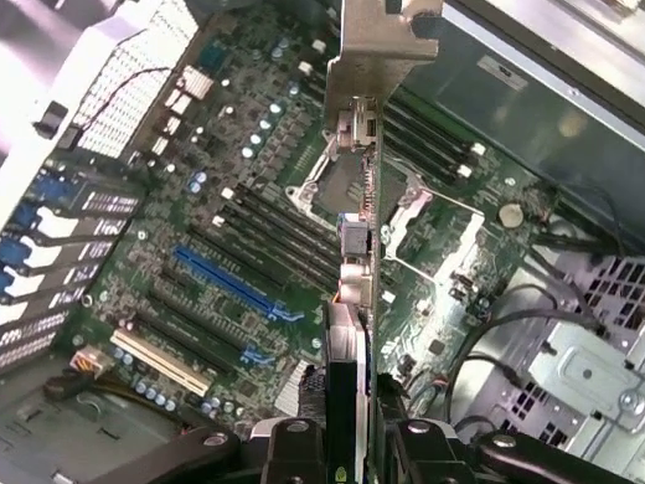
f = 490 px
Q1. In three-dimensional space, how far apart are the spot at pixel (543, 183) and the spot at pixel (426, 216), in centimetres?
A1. roughly 10.1 centimetres

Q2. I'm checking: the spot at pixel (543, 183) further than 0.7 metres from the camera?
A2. nope

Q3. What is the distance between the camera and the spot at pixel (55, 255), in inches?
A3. roughly 12.0 inches

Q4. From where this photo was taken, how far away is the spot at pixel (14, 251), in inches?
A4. roughly 10.7 inches

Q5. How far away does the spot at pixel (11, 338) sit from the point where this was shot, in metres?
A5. roughly 0.311 metres

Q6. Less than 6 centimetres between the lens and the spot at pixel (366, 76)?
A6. nope

